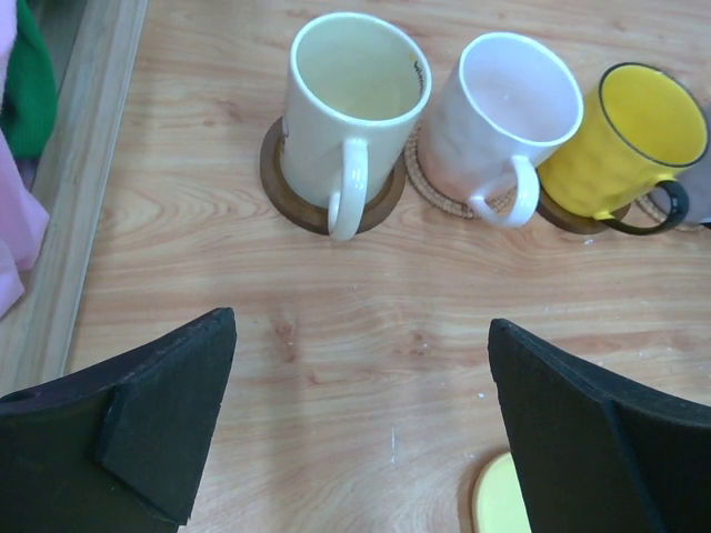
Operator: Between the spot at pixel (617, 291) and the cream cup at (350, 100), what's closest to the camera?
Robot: the cream cup at (350, 100)
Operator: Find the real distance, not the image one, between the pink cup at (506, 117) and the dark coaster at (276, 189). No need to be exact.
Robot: 19 cm
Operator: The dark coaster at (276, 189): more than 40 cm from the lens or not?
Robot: no
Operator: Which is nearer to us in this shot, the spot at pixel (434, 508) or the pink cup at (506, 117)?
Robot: the spot at pixel (434, 508)
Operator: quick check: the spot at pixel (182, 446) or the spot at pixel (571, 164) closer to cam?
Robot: the spot at pixel (182, 446)
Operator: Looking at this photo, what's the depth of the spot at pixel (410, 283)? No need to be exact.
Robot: 31 cm
